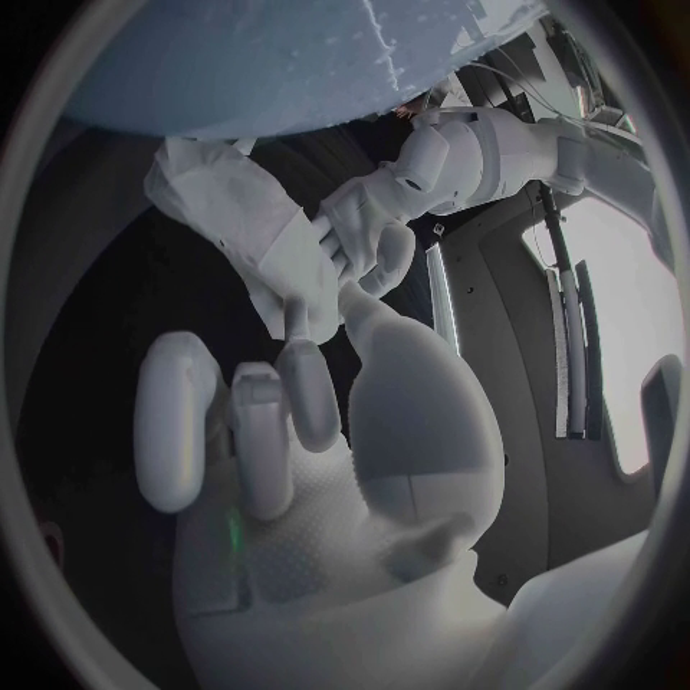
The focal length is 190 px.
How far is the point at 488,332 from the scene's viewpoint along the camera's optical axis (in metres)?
1.32

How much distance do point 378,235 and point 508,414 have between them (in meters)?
1.38

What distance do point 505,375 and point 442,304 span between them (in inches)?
38.34

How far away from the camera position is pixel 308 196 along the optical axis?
92.7 cm

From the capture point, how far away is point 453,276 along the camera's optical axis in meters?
1.97

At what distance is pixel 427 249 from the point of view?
2.61m

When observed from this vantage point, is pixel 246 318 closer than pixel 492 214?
Yes

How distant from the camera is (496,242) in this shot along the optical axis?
5.163ft

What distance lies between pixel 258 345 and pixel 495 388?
1.47 m

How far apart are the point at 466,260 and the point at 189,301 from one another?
2477 mm

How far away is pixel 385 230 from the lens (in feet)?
0.50

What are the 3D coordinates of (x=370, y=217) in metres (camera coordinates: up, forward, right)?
(0.086, 0.150, 0.026)

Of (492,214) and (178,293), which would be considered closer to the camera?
(178,293)

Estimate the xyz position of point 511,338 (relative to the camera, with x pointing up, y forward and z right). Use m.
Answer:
(0.037, 1.124, 1.300)

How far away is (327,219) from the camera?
0.15 m

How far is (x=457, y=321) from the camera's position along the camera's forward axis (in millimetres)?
1659

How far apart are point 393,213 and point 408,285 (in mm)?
1613

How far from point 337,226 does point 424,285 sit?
209.0 centimetres

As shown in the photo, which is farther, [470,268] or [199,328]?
[470,268]

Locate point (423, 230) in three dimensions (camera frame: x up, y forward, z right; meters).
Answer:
(1.360, 2.539, 1.253)

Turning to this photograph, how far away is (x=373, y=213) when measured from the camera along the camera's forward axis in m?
0.15
